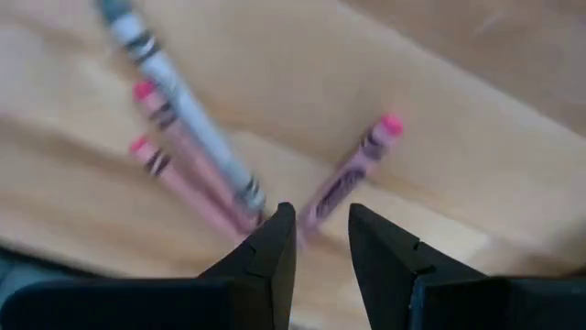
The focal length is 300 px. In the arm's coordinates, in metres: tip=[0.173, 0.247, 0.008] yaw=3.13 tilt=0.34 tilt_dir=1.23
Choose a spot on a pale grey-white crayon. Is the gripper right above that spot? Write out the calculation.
Pale grey-white crayon: at (184, 120)
Where the gripper would land: (328, 186)
Gap right in the image ≈ -0.051 m
Gap up in the image ≈ 0.030 m
Image right, in the arm's axes = (cos(yaw), sin(yaw)) = (cos(3.13), sin(3.13)) = (-1.000, 0.012)
Image up, in the arm's axes = (-sin(yaw), cos(yaw)) = (-0.012, -1.000)
Move = gap right × image right + gap up × image up = -0.051 × (-1.000, 0.012) + 0.030 × (-0.012, -1.000) = (0.051, -0.031) m
Target = tip + move = (0.173, 0.247) + (0.051, -0.031) = (0.224, 0.216) m
Distance to move = √(0.051² + (-0.031)²) = 0.060 m
Lined up (within 0.02 m)? 0.060 ≥ 0.02, so no
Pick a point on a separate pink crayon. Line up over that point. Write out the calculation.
Separate pink crayon: at (352, 170)
Where the gripper would land: (328, 186)
Gap right in the image ≈ 0.009 m
Gap up in the image ≈ 0.009 m
Image right, in the arm's axes = (cos(yaw), sin(yaw)) = (cos(3.13), sin(3.13)) = (-1.000, 0.012)
Image up, in the arm's axes = (-sin(yaw), cos(yaw)) = (-0.012, -1.000)
Move = gap right × image right + gap up × image up = 0.009 × (-1.000, 0.012) + 0.009 × (-0.012, -1.000) = (-0.009, -0.009) m
Target = tip + move = (0.173, 0.247) + (-0.009, -0.009) = (0.164, 0.238) m
Distance to move = √((-0.009)² + (-0.009)²) = 0.013 m
Lined up to begin with (within 0.02 m)? 0.013 < 0.02, so yes
